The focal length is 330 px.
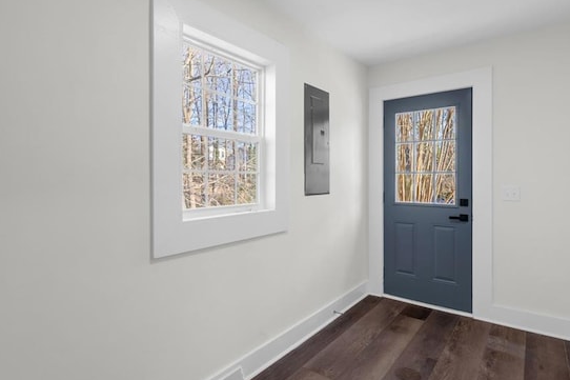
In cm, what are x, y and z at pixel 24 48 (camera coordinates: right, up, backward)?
(-94, 51, -117)

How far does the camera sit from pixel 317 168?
2694 millimetres

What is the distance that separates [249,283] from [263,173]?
0.75 meters

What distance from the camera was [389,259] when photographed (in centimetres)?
339

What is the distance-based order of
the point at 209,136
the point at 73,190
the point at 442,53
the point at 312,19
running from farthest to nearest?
1. the point at 442,53
2. the point at 312,19
3. the point at 209,136
4. the point at 73,190

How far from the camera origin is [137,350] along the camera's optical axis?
1531 millimetres

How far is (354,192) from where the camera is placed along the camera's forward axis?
3.27 metres

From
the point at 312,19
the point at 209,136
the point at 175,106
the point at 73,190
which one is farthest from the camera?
the point at 312,19

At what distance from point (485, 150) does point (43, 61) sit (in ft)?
10.1

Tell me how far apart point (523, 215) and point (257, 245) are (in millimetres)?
2196

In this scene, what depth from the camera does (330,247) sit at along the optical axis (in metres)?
2.90

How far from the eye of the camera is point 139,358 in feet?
5.05

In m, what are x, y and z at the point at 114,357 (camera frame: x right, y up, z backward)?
(-0.75, -0.74, -1.45)

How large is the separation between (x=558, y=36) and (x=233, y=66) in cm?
249

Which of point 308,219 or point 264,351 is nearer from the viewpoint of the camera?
point 264,351

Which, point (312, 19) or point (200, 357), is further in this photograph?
point (312, 19)

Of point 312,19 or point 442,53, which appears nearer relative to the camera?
point 312,19

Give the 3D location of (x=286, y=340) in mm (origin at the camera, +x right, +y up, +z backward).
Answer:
(11, -1080, -2360)

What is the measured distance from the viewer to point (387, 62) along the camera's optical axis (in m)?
3.32

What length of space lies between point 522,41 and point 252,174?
244 cm

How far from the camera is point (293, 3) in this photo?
219 centimetres

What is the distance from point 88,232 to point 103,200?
140mm

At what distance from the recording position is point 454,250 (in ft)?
9.86
